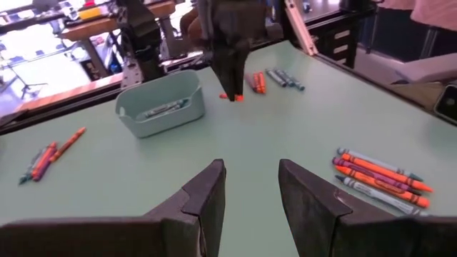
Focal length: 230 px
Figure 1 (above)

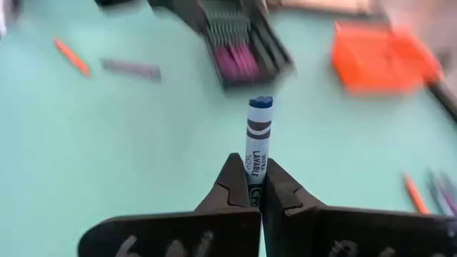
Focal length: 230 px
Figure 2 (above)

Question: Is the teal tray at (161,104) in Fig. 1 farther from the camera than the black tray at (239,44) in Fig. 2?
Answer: Yes.

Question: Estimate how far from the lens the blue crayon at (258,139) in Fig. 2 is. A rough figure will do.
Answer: 0.08 m.

